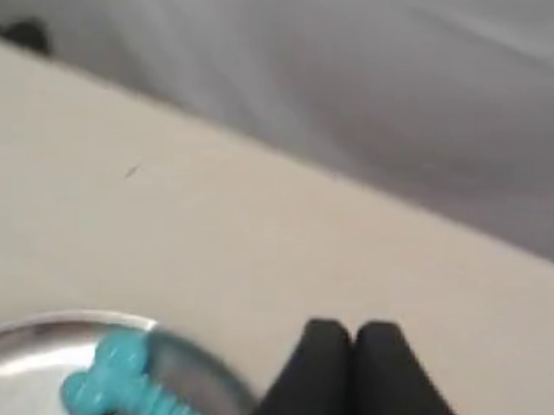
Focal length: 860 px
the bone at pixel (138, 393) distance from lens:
52.1 cm
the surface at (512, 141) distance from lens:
106.0 cm
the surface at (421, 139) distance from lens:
112.7 cm
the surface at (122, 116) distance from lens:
70.5 cm
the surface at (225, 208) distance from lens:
65.0 cm
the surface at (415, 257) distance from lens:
63.0 cm
